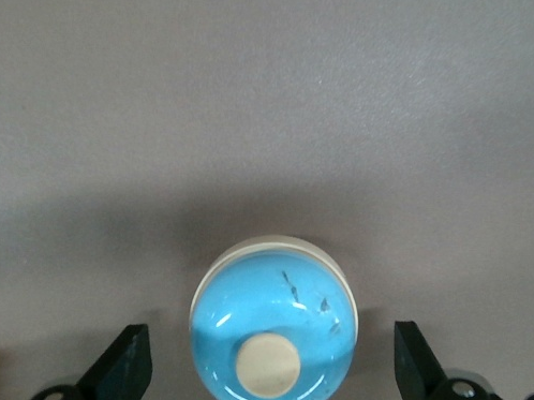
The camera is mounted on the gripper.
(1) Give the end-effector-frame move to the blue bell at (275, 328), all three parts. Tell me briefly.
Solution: 0 centimeters to the right, 2 centimeters up and 3 centimeters back.
